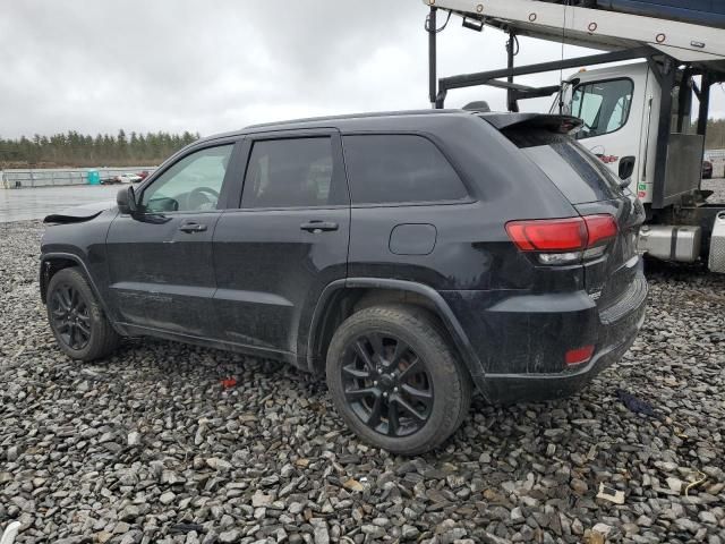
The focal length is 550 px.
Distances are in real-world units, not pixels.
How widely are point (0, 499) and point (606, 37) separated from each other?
708cm

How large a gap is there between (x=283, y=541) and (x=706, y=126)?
26.7ft

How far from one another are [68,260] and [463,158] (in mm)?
3370

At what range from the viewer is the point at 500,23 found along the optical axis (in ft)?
23.9

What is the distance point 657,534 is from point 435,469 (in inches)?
39.5

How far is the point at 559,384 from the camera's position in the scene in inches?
99.0

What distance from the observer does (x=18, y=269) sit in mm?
8914

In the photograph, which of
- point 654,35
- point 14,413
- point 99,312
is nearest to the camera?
point 14,413

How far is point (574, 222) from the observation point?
2.45 m

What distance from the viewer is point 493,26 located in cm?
737

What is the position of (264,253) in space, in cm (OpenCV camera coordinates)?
(-57, -11, 319)

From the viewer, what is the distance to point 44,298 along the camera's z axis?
464cm

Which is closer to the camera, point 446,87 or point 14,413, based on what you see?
point 14,413

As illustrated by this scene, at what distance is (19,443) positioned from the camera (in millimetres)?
3186

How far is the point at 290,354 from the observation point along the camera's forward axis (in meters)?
3.21

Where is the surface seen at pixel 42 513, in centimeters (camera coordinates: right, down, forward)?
(-151, 114, 257)

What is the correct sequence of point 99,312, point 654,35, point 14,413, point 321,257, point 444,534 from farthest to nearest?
1. point 654,35
2. point 99,312
3. point 14,413
4. point 321,257
5. point 444,534

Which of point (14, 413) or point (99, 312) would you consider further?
point (99, 312)

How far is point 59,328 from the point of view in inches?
177

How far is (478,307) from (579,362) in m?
0.52

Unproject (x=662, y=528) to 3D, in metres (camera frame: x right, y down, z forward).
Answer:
(1.28, 1.10, 2.33)

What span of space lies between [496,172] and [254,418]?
207 centimetres

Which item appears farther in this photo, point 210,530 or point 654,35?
point 654,35
